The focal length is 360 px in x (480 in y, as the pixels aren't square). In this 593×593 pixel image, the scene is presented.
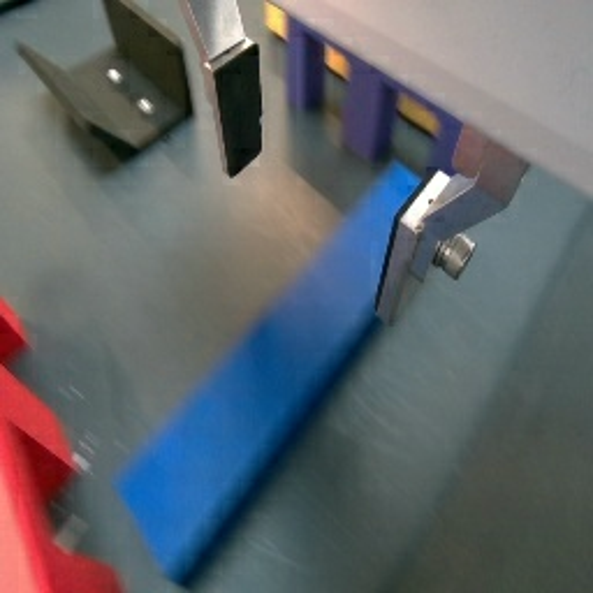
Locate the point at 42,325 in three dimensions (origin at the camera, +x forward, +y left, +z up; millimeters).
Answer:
(217, 150, -13)

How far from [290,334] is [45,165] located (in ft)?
0.79

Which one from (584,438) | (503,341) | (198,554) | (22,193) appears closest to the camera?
(198,554)

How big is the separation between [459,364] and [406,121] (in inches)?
6.66

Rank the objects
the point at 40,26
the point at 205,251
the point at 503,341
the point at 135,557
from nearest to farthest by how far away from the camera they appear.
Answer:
the point at 135,557 → the point at 503,341 → the point at 205,251 → the point at 40,26

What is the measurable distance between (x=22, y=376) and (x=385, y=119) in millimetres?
265

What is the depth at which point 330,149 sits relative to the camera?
28.7 centimetres

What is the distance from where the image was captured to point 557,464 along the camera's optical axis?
0.587 feet

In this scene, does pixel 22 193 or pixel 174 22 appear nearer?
pixel 22 193

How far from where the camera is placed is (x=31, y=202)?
26.4cm

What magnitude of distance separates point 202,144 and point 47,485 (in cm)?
20.5

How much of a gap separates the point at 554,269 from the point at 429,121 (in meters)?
0.12

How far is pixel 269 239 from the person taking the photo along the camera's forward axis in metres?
0.24

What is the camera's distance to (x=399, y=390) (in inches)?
7.79

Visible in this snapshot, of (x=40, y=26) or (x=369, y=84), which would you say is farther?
(x=40, y=26)

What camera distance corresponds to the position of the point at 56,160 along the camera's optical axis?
0.28 meters

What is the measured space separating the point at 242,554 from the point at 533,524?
136 millimetres

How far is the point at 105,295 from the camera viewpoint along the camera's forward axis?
0.23m

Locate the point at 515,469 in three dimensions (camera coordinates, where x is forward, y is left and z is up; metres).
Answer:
(0.178, -0.112, -0.064)

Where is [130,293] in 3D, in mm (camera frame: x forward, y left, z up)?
(227, 100, 2)

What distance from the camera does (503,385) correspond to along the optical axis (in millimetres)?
198

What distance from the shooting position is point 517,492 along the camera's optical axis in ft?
0.57
